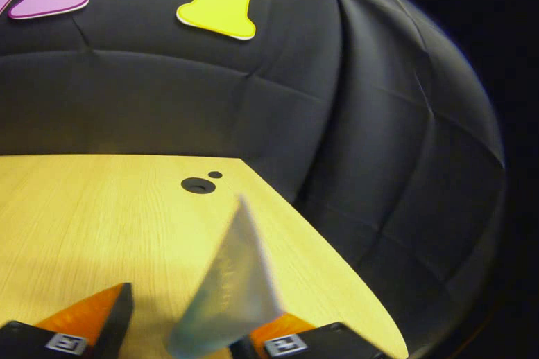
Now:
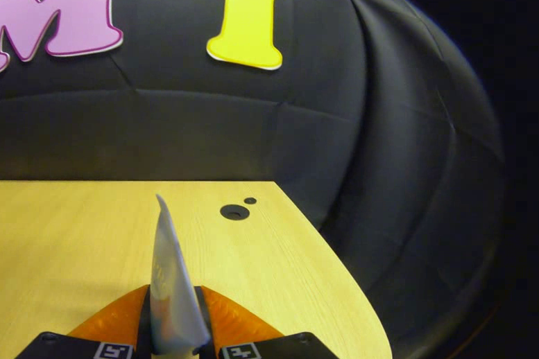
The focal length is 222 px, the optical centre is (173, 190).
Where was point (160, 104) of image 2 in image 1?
[119, 67]
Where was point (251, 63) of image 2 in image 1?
[222, 31]
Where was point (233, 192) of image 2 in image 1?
[195, 165]
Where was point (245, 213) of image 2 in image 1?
[211, 187]
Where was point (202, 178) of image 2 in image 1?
[161, 152]
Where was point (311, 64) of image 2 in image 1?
[285, 40]
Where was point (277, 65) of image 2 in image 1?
[250, 36]
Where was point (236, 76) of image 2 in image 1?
[204, 42]
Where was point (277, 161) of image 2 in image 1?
[243, 136]
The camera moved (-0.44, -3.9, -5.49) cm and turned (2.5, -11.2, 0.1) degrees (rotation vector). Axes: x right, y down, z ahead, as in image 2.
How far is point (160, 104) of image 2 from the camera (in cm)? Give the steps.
In image 1: (119, 67)
Lens distortion: too large to triangulate
Depth ≈ 39.9 cm
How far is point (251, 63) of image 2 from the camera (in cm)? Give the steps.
In image 1: (222, 31)
Lens distortion: too large to triangulate
Depth ≈ 34.6 cm
